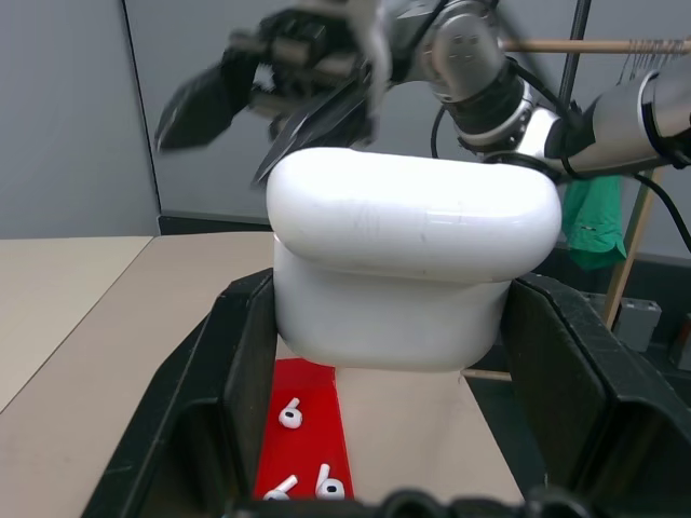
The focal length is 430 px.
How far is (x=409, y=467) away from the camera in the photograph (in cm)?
28.2

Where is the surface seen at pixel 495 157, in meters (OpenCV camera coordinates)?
(0.122, -0.086, 0.349)

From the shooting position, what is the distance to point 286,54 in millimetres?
199

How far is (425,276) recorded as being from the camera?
79mm

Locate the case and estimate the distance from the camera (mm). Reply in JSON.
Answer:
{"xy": [410, 260], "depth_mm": 75}

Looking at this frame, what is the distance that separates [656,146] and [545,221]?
0.282 m

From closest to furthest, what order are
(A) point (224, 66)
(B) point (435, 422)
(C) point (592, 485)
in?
1. (C) point (592, 485)
2. (A) point (224, 66)
3. (B) point (435, 422)

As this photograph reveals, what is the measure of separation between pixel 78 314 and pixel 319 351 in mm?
485

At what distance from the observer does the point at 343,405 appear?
1.105 feet

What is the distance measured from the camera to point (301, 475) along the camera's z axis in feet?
0.912

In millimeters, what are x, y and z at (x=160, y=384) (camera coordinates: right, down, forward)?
(-28, 19, 63)

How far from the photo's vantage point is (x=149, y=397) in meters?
0.062

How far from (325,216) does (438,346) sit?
0.127 feet

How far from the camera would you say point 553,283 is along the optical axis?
0.086 meters

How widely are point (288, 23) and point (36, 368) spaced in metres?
0.385

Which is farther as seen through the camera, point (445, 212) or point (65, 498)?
point (65, 498)

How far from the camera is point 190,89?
201mm

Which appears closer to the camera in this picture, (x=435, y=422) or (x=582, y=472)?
(x=582, y=472)
